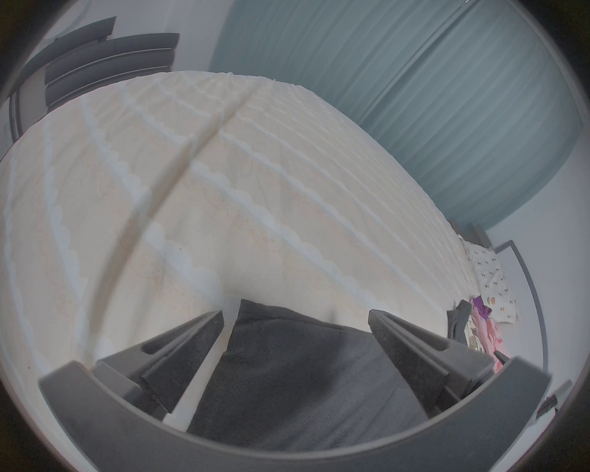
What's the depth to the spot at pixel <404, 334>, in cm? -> Roughly 5.6 cm.
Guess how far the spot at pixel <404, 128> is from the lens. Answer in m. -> Maybe 0.915 m.
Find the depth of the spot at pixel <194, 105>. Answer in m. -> The spot at pixel <194, 105> sits about 0.197 m away.
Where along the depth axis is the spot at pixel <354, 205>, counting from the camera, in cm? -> That's 24.1 cm.
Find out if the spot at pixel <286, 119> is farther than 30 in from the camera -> No
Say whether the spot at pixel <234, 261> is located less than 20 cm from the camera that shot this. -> Yes
